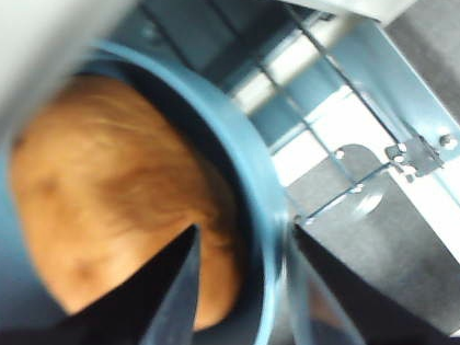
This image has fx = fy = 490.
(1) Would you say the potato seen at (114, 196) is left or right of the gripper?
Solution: I'd say left.
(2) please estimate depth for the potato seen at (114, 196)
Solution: It's about 5.3 inches away.
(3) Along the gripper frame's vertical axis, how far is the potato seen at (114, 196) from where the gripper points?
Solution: Nudge it 0.4 inches up.
